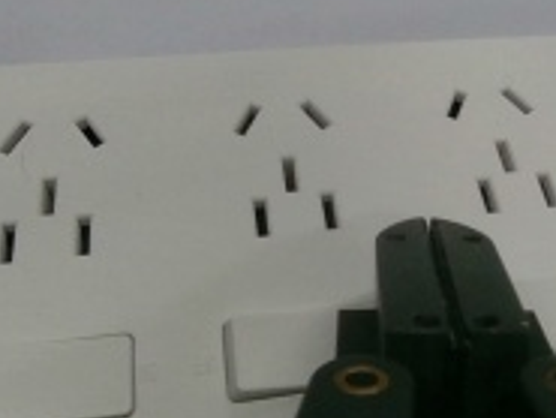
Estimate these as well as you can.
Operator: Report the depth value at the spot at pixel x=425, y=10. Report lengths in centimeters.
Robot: 18.9 centimeters
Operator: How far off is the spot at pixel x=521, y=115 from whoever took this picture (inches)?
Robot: 5.3 inches
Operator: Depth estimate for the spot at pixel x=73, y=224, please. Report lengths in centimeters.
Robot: 12.1 centimeters
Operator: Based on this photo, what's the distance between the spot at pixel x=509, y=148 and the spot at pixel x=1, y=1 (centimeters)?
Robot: 14.2 centimeters
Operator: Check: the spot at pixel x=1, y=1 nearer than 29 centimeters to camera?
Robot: yes
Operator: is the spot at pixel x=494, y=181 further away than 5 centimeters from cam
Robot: yes
